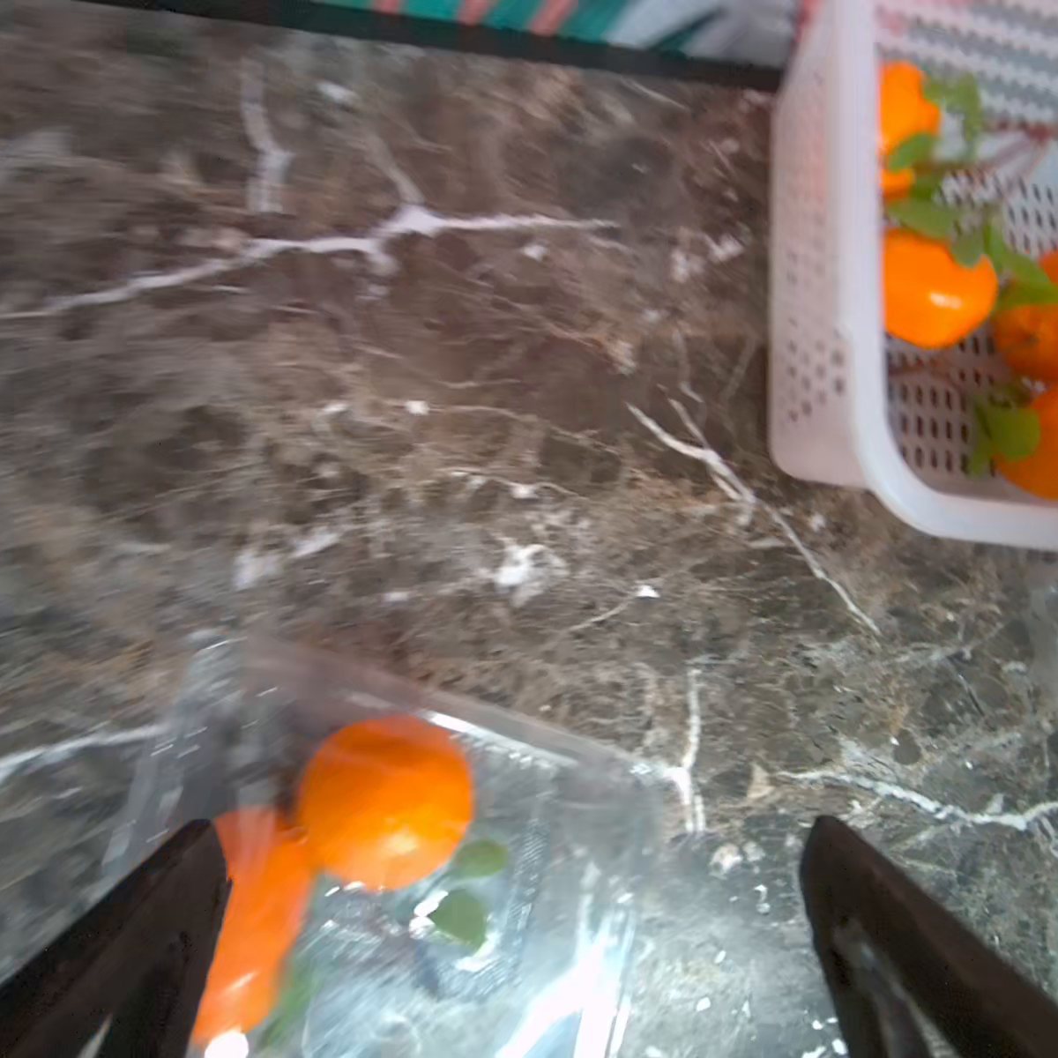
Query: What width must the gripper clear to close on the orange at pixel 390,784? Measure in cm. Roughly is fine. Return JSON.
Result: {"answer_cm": 6}
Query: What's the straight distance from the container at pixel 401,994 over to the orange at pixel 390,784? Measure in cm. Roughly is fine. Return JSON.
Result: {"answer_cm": 11}
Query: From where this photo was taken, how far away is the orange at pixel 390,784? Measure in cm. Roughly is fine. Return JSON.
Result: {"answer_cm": 20}
